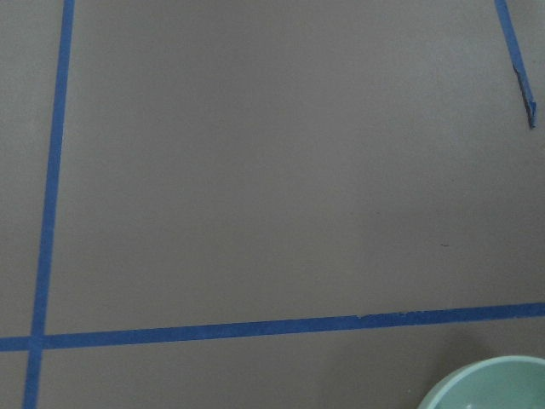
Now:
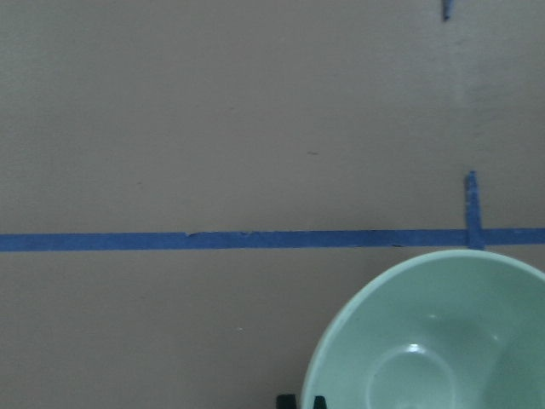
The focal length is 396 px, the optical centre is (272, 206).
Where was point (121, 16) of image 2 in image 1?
[226, 76]
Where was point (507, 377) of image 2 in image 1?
out of view
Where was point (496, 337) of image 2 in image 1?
out of view
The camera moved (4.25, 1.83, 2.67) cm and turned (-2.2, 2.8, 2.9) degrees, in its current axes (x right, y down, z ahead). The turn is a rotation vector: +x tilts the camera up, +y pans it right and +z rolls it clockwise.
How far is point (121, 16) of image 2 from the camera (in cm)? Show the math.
Same point in image 1: (226, 76)
Lens distortion: small
With the camera's turn undone = (226, 76) rotated by (2.2, -2.8, -2.9) degrees = (198, 61)
Disparity in x = 198 - 121 = 77 px
Pixels from centre = 198 - 272 = -74 px
Depth = (focal length · move right - pixels from centre · move ahead) / disparity = (396 · 4.25 - (-74) · 2.67) / 77 = (1683 - (-197.58)) / 77 = 1880.58 / 77 = 24.4 cm
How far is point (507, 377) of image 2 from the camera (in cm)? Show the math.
Same point in image 1: out of view, so can't triangulate
Depth ≈ 19.5 cm
